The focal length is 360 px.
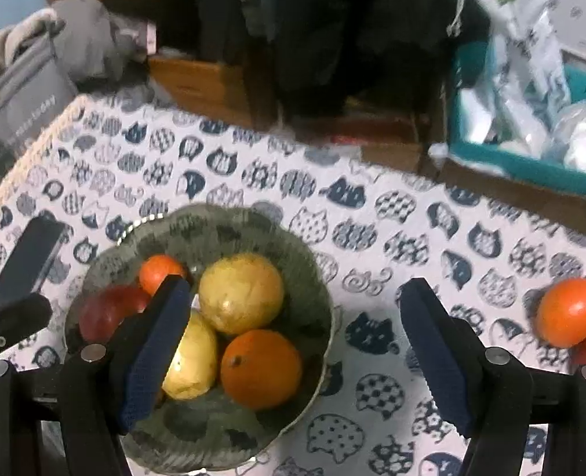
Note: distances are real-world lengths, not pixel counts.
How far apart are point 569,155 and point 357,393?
1.455 feet

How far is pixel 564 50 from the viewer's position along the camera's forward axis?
47.3 cm

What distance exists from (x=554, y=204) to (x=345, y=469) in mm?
462

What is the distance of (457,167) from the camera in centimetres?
46.0

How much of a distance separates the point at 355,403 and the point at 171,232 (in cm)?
26.1

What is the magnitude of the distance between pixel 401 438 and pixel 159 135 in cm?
44.3

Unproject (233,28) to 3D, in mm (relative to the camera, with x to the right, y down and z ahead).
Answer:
(-106, -366, 547)

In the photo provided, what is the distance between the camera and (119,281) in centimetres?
34.3

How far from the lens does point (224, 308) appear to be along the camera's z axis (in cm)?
26.8

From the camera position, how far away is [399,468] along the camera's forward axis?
231 millimetres

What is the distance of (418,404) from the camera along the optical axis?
0.256 m

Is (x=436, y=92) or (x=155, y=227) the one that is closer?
(x=155, y=227)

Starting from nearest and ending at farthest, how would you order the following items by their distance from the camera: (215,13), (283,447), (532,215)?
(283,447) < (532,215) < (215,13)

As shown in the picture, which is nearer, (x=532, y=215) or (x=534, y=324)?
(x=534, y=324)

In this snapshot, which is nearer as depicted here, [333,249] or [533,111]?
[333,249]

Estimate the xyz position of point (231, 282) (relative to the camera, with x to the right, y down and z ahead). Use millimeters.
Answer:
(-47, 35, 273)

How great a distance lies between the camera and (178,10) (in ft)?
2.640

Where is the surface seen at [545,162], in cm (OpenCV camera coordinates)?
(33.8, -8.9, 38.4)

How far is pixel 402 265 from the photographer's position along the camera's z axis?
305 millimetres

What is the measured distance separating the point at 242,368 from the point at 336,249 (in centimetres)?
14.7

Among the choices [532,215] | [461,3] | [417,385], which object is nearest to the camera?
[417,385]

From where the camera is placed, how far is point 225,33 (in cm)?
55.8

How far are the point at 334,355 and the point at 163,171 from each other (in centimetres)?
29.8
